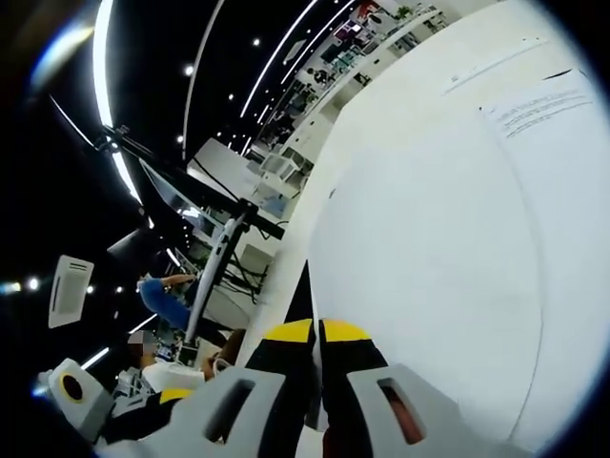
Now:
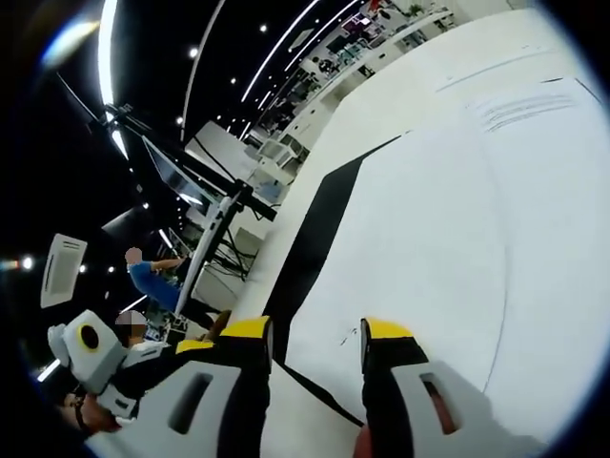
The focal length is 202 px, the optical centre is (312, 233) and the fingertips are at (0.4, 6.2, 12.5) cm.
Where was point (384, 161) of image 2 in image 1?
[391, 169]
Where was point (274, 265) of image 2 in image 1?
[286, 288]
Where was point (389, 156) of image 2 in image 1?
[396, 164]
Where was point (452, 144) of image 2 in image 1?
[467, 150]
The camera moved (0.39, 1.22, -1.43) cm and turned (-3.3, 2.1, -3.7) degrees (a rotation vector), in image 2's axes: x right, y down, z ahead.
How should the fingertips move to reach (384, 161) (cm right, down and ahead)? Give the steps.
Same point in image 1: (391, 169)
Lens distortion: small
Without the rotation = (391, 169) rotated by (3.3, -2.1, 3.7) degrees = (388, 162)
Parallax in x = 388 - 384 = 4 px, too small to triangulate
Depth by eye: about 24.0 cm
Right of the camera: about 9.4 cm
Down from the camera: about -9.3 cm
Offset = (right, down, depth) - fingertips = (9.4, -9.3, 24.0) - (0.4, 6.2, 12.5) = (9.0, -15.5, 11.5) cm
Would the fingertips close on that exact spot? no
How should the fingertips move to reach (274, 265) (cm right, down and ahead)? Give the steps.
Same point in image 1: (286, 288)
Lens distortion: small
Without the rotation = (286, 288) rotated by (3.3, -2.1, 3.7) degrees = (276, 274)
Parallax in y = 274 - 265 = 9 px, too small to triangulate
Depth by eye: about 34.7 cm
Right of the camera: about -6.6 cm
Down from the camera: about 5.7 cm
Offset = (right, down, depth) - fingertips = (-6.6, 5.7, 34.7) - (0.4, 6.2, 12.5) = (-7.0, -0.5, 22.2) cm
Would the fingertips close on that exact spot? no
